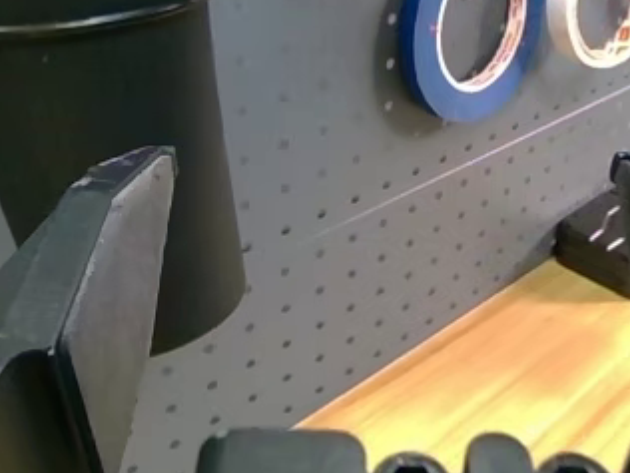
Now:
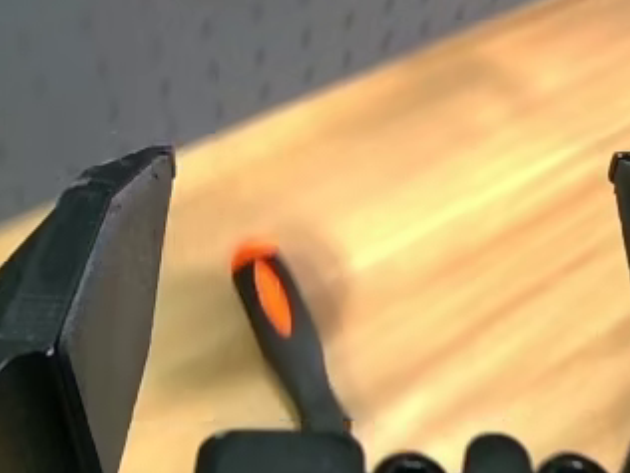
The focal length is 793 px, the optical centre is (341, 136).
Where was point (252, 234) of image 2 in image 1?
out of view
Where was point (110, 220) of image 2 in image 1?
on the gripper
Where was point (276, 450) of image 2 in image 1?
on the gripper
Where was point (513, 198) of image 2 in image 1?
out of view
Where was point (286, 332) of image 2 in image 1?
out of view
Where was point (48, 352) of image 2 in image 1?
on the gripper
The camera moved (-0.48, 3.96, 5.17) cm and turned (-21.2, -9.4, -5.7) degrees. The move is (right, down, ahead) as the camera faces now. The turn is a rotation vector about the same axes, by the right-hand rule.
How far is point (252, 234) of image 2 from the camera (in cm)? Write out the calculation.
Match in image 1: out of view, so can't triangulate
Depth by eye ~ 34.7 cm
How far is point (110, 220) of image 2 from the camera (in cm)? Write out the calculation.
Match in image 1: it moves with the camera, so can't triangulate
Depth by eye ~ 10.1 cm
